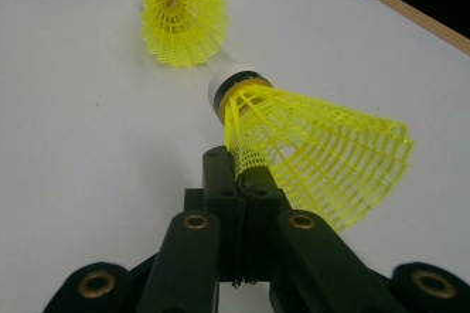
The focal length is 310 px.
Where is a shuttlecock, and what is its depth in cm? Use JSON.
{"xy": [184, 16], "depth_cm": 24.5}
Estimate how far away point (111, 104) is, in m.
0.207
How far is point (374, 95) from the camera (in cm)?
25.5
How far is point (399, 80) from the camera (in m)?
0.276
